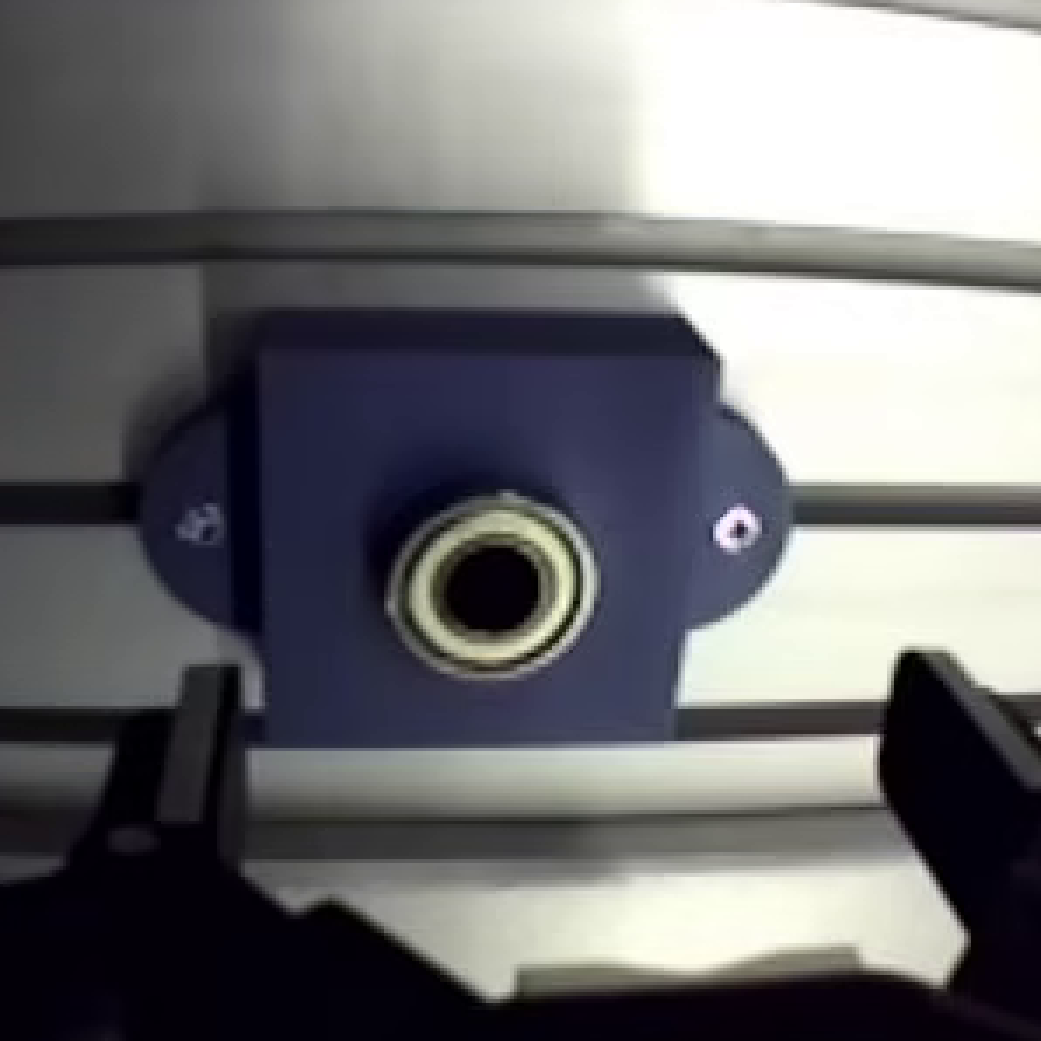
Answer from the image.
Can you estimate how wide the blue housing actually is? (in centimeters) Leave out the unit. 7.7
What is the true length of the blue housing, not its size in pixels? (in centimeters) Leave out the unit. 11.8
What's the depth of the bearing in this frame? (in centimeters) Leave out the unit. 22.2
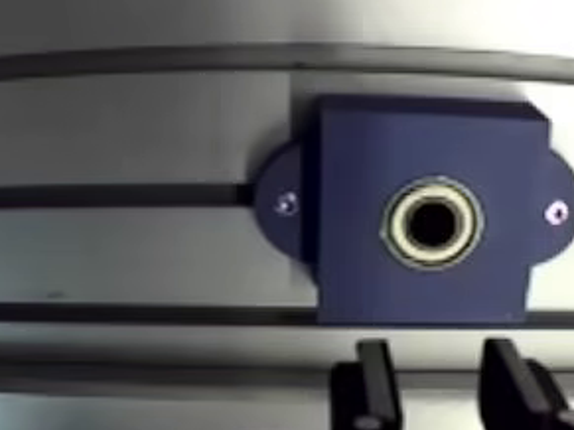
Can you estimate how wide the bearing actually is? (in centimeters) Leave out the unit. 3.2
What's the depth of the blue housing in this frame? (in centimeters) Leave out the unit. 23.6
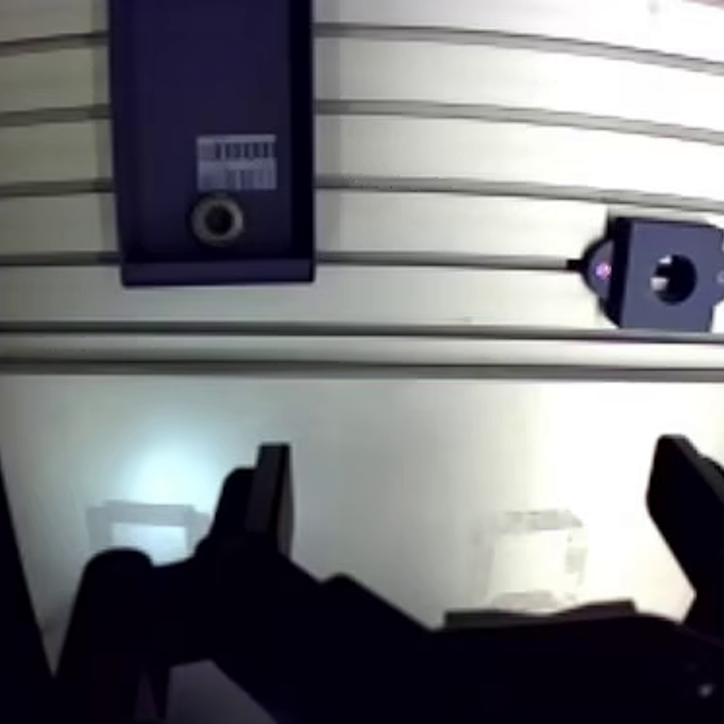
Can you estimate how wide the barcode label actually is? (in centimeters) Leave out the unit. 3.6
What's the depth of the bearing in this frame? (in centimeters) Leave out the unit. 46.8
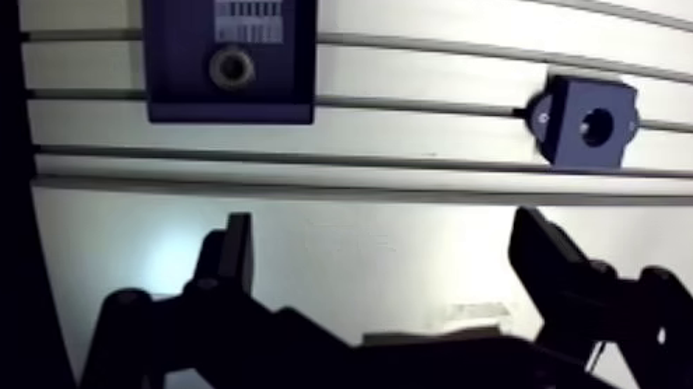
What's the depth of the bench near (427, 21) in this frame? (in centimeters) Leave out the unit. 39.6
